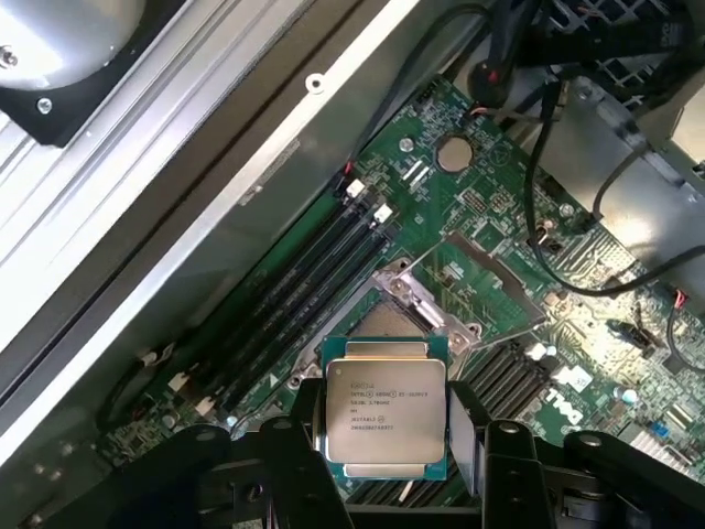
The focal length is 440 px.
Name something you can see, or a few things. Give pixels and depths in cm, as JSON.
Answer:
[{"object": "cpu", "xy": [383, 392], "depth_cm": 13.6}]

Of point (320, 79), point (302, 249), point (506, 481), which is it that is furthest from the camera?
point (302, 249)

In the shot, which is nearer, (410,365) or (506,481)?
(506,481)

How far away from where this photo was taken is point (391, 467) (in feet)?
0.438

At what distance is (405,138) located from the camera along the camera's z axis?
25.5cm

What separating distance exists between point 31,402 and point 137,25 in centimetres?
25.4

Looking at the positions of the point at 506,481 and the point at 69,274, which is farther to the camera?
the point at 69,274

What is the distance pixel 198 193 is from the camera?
10.5 cm

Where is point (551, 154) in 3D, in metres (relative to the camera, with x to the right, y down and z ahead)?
(0.123, -0.071, 0.266)

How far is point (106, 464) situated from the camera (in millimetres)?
237

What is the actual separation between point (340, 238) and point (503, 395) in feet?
0.437

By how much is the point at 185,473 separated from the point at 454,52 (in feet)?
0.838

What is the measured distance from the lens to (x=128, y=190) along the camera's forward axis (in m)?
0.280

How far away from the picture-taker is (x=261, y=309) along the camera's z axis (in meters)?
0.258

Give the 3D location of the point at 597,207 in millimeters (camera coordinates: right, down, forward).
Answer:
(121, -30, 212)

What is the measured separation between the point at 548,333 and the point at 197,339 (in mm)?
209

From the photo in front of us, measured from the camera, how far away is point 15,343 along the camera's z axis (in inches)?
4.18

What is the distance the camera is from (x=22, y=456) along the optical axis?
0.126 metres
